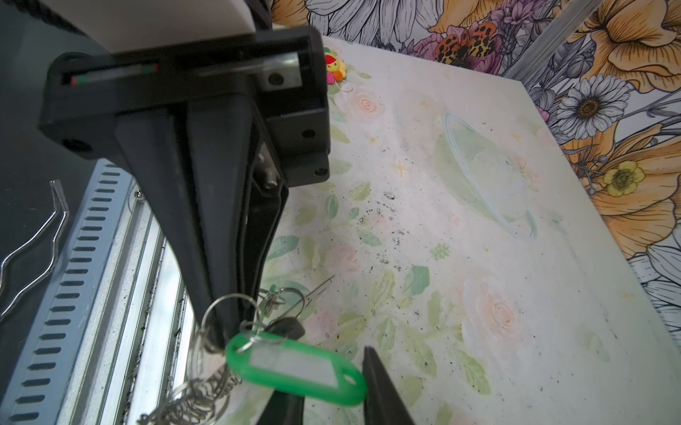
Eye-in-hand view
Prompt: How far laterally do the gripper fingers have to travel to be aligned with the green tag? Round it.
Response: It comes to 1 cm left.

